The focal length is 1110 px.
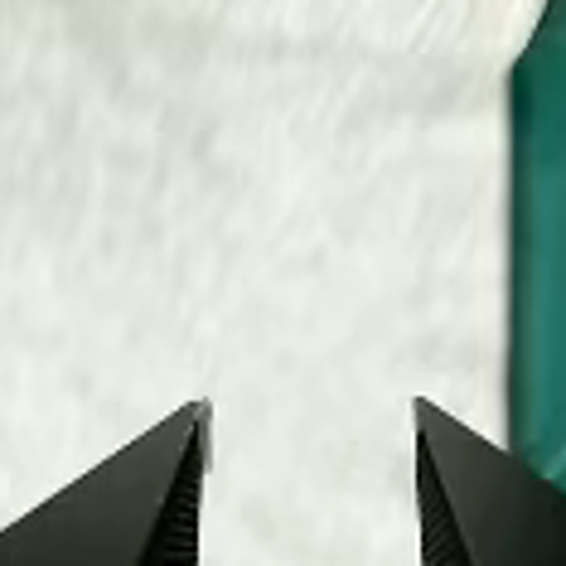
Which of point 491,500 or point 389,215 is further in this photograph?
point 389,215

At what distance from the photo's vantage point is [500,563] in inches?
5.18

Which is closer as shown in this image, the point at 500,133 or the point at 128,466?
the point at 128,466

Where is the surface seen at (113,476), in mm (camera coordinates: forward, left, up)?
(135, 21, -24)

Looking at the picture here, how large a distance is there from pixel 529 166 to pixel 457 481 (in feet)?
0.579

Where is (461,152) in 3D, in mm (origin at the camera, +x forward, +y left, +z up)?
(313, -50, 37)

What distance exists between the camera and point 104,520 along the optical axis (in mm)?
122

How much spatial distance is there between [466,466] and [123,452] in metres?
0.046

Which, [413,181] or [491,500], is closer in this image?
[491,500]

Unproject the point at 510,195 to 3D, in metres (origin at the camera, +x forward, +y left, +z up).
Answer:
(0.313, -0.064, 0.025)

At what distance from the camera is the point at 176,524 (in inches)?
5.63

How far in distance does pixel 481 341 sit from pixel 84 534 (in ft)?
0.730

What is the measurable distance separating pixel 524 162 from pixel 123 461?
19.9 centimetres

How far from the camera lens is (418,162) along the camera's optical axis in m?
0.317

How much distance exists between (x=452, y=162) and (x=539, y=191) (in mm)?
25

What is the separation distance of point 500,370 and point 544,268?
0.033 m

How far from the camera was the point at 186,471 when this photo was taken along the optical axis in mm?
144

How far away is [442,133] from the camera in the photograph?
313mm

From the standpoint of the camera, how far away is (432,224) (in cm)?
32.1

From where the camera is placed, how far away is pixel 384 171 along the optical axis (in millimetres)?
320

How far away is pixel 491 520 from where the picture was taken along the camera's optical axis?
0.449 feet
